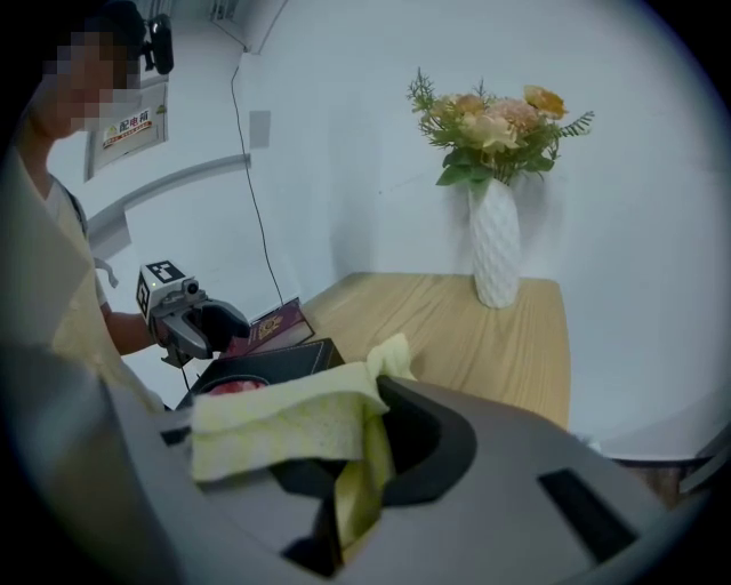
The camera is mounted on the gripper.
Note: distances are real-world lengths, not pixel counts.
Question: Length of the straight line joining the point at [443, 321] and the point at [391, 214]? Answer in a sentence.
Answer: They're about 30.7 cm apart.

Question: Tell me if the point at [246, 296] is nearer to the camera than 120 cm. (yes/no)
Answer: Yes

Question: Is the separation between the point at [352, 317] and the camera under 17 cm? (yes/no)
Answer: No

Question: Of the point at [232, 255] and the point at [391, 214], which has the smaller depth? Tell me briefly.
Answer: The point at [391, 214], it seems.

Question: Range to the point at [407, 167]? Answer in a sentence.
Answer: The point at [407, 167] sits about 33.6 cm away.

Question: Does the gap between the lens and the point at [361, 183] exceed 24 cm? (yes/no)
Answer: Yes

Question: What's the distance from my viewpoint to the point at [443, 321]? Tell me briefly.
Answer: About 26.5 cm from the camera.

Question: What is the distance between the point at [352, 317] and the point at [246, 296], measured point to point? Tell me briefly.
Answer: Roughly 70.4 cm in a straight line.

